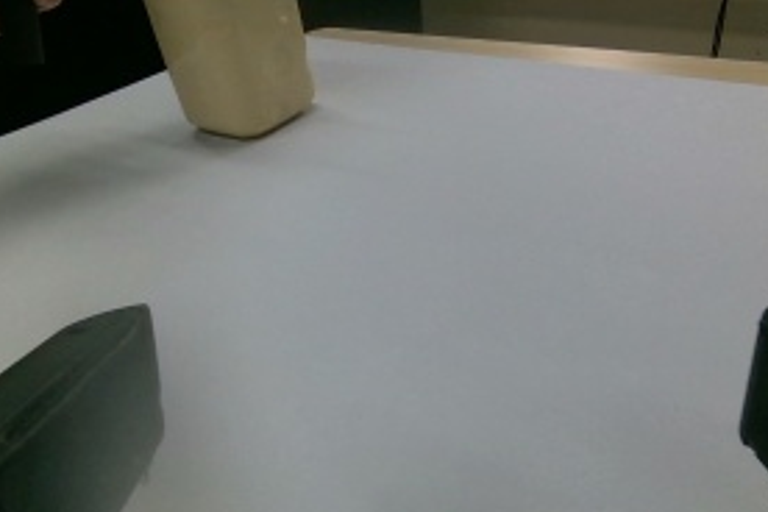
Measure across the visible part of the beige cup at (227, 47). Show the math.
Real size ≈ 9.8 cm
Edge pixels: (167, 65), (301, 26)
Size in pixels = sqrt((301 - 167)^2 + (65 - 26)^2) = 140 px
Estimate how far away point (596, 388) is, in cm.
20.9
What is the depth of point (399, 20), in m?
1.345
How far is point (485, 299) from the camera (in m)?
0.256
